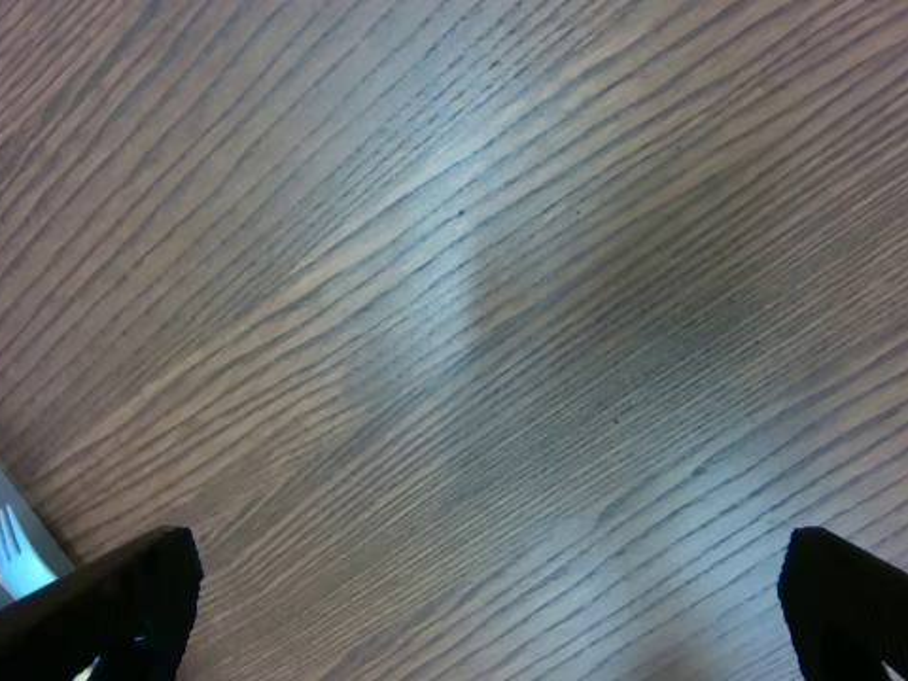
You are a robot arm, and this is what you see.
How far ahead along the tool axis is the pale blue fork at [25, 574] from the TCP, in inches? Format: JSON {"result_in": 6}
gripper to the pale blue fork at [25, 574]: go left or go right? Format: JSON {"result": "left"}
